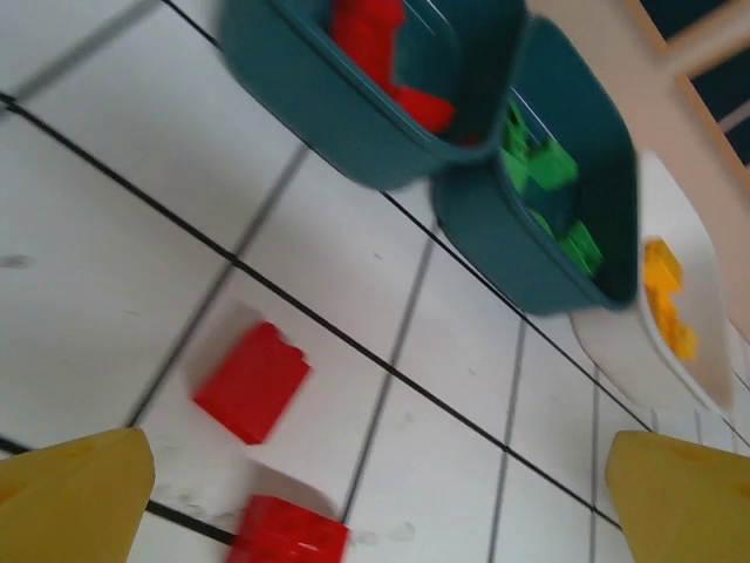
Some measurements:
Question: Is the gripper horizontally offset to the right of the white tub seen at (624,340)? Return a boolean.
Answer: false

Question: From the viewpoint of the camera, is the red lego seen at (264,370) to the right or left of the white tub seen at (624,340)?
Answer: left

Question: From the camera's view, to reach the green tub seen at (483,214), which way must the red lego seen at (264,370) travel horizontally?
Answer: right

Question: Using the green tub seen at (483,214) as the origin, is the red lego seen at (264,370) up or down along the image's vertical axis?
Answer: down

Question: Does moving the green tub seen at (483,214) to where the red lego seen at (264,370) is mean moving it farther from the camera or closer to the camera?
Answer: closer

